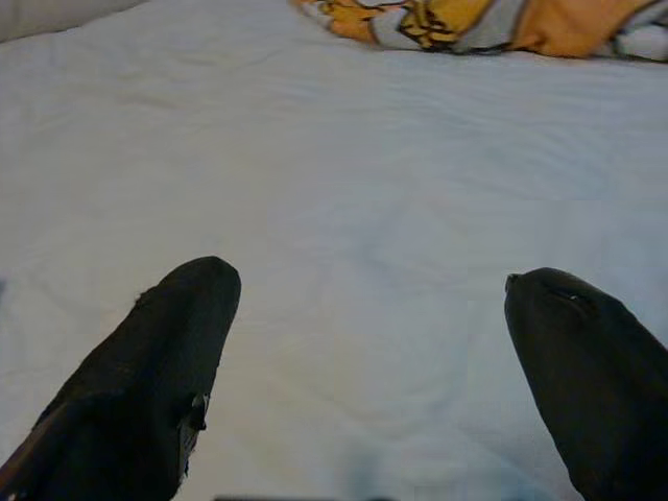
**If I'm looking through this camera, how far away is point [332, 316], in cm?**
29.4 cm.

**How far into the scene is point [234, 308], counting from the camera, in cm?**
10.0 cm or so.

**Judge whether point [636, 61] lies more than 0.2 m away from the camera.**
Yes.

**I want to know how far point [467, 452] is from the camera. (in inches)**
Around 9.4 in.

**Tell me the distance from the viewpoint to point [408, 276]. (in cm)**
The camera is 30.8 cm from point [408, 276].

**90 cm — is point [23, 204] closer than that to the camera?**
Yes.

